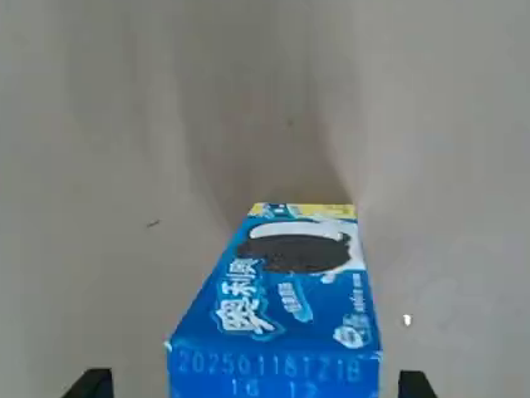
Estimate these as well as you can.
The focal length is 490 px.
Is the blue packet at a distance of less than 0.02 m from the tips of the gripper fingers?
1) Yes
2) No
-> 2)
